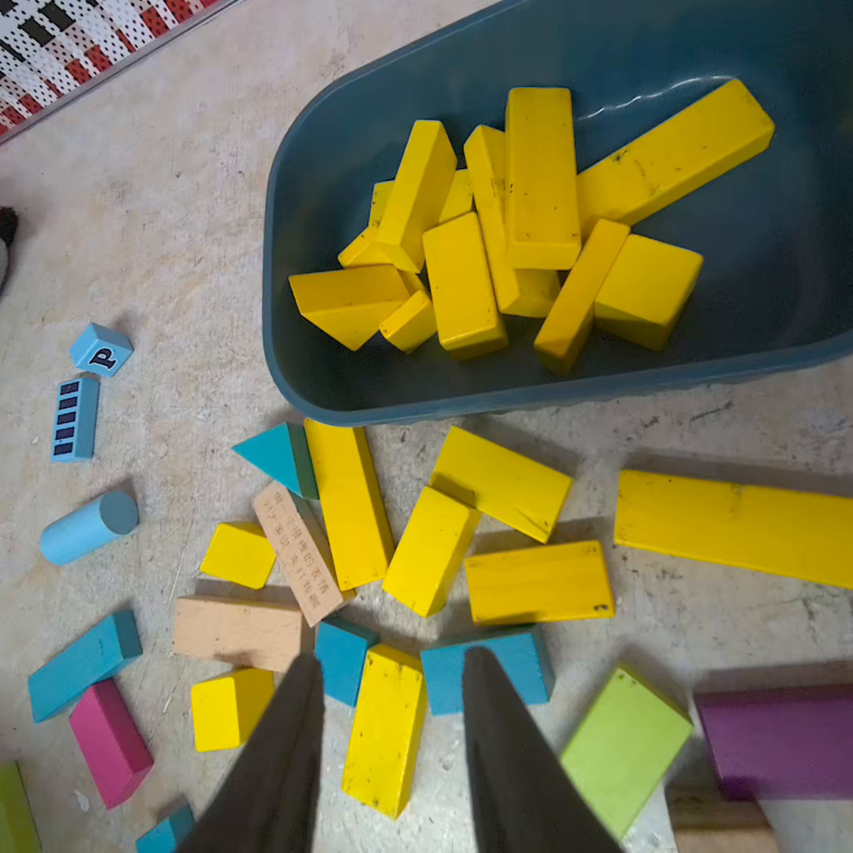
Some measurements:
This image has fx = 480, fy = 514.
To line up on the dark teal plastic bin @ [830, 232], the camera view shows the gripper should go up.
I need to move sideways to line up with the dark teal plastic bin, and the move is 18 centimetres to the right.
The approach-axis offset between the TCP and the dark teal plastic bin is 14 centimetres.
